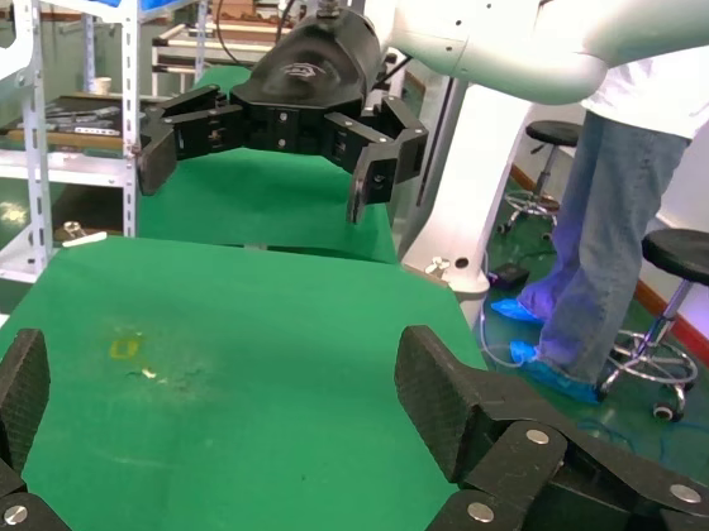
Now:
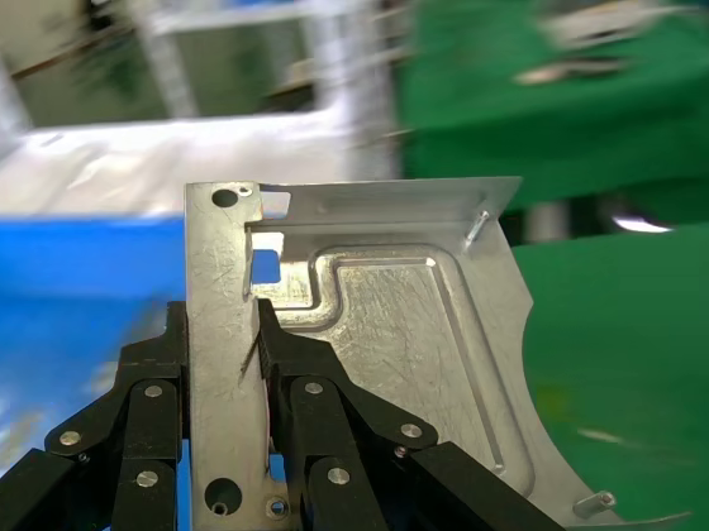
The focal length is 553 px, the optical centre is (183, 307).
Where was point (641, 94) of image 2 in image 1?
[315, 174]
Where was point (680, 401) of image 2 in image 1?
[216, 359]
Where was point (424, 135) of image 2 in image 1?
hidden
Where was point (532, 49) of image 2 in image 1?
hidden
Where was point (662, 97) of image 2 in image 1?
[328, 182]
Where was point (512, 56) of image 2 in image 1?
hidden
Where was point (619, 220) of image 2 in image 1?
hidden
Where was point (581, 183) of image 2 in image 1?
[271, 237]
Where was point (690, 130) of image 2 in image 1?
[343, 215]
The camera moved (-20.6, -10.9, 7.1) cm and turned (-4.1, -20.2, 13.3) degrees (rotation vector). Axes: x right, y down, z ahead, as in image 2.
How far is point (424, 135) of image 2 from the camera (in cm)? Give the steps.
Same point in image 1: hidden, so can't triangulate
Estimated depth ≈ 112.1 cm
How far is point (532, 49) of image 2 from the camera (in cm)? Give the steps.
Same point in image 1: hidden, so can't triangulate
Estimated depth ≈ 120.3 cm
